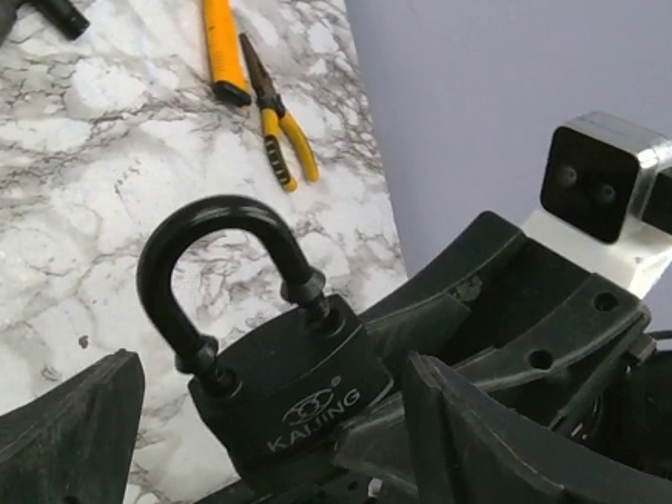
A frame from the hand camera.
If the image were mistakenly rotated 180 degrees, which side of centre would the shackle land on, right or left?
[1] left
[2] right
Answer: [2]
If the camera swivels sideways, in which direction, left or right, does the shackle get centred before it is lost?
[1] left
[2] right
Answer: [1]
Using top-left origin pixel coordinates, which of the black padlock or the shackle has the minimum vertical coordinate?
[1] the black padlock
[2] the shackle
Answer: [2]
